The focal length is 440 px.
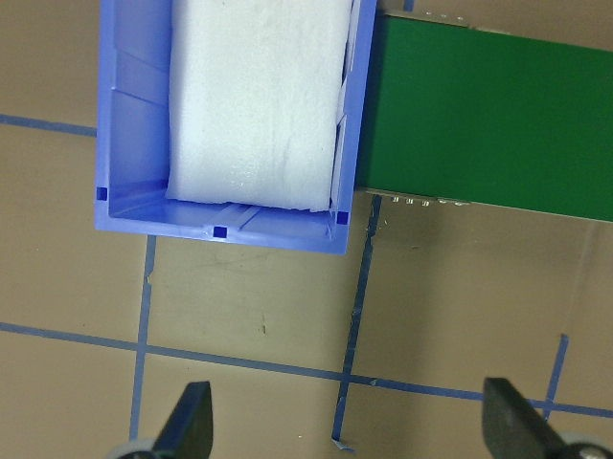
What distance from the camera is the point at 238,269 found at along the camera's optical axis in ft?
1.63

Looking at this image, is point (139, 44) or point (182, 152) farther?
point (182, 152)

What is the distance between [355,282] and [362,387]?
0.13 m

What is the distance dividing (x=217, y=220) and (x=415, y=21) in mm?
242

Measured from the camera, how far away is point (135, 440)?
1.729 feet

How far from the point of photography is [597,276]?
1.613 ft

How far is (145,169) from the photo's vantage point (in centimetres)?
40.9

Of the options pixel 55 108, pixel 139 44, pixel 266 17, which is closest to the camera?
pixel 139 44

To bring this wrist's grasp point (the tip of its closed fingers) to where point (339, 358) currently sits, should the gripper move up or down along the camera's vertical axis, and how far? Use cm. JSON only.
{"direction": "down", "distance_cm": 8.9}

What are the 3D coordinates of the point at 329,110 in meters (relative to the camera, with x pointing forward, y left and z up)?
(0.433, -0.020, 0.118)

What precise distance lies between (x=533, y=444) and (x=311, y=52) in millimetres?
391

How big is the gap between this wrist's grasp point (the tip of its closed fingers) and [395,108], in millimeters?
296

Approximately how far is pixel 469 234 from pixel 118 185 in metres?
0.36

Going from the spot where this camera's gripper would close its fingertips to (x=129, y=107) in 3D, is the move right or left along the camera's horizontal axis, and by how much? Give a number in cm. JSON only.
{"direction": "left", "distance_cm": 16.0}

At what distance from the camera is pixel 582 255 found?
488mm

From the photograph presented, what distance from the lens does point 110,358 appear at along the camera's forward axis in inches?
20.34

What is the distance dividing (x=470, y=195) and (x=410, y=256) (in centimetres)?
11.1

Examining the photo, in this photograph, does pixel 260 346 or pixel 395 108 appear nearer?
pixel 395 108

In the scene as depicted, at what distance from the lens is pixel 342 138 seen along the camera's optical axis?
1.161 ft

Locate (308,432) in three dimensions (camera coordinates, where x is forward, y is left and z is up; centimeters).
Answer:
(52.8, 0.0, -24.0)

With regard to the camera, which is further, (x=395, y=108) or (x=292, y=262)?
(x=292, y=262)

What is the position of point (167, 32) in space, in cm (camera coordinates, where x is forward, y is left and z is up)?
(42.1, 13.5, 18.9)

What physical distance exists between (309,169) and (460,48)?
6.82 inches

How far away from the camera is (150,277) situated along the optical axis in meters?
0.50

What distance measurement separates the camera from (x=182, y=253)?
49.5cm

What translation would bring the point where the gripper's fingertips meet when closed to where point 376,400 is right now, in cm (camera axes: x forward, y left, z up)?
(35.9, -6.7, -14.1)

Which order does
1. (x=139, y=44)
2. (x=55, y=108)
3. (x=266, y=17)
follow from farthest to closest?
(x=55, y=108) → (x=266, y=17) → (x=139, y=44)
